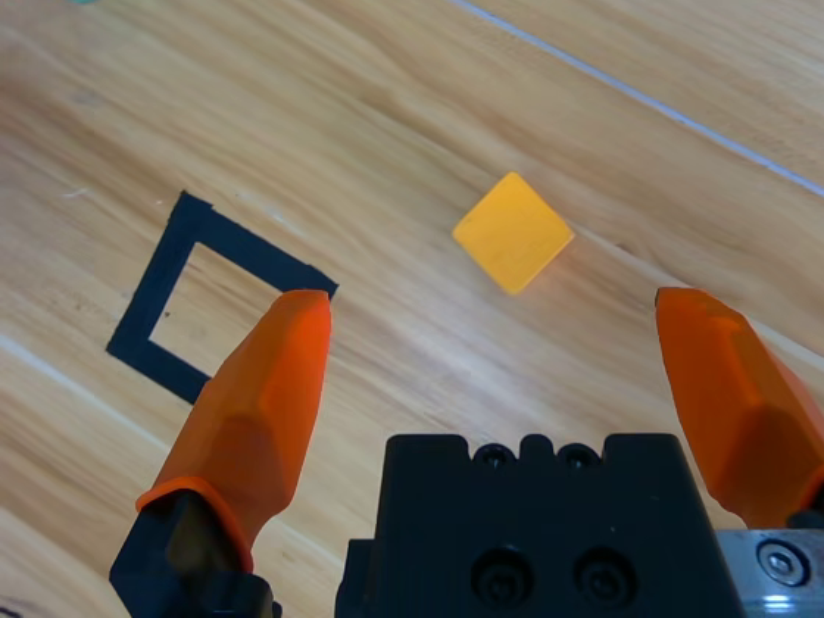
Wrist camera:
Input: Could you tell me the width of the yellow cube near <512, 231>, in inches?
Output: 1.5
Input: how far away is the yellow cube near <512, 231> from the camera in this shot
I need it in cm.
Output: 24.6
